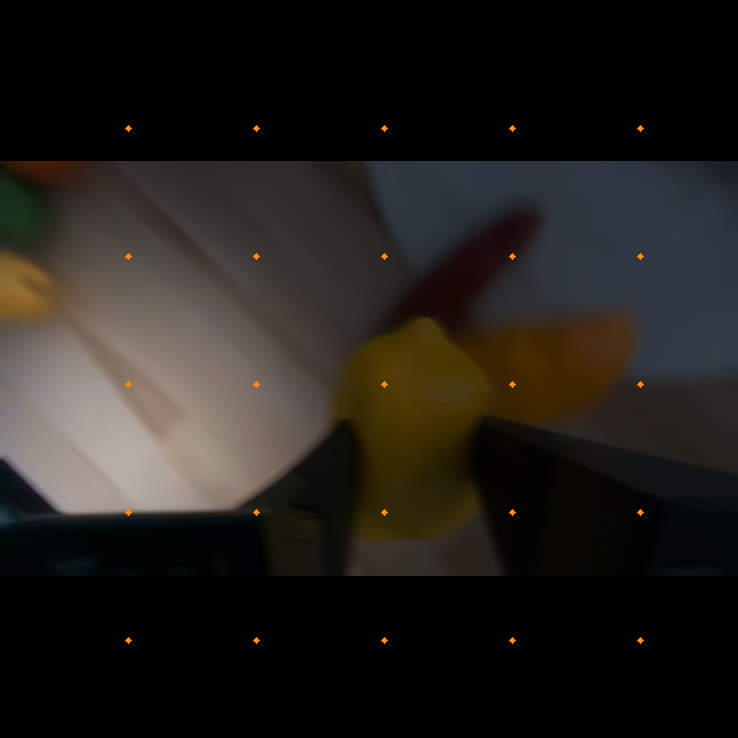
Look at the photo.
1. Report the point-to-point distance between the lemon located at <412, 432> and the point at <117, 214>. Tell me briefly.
About 290 mm apart.
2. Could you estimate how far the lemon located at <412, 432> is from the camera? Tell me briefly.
93 mm from the camera.
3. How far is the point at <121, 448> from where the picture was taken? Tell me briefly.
Looks like 279 mm.
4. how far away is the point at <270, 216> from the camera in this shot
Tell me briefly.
I'd say 251 mm.
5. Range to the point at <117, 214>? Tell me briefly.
The point at <117, 214> sits about 266 mm away.
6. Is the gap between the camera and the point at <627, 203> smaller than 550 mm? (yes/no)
yes
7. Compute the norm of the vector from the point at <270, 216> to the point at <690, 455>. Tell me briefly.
My estimate is 312 mm.
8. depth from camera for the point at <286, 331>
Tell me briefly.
It's roughly 255 mm from the lens.
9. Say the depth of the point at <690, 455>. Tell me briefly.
232 mm or so.
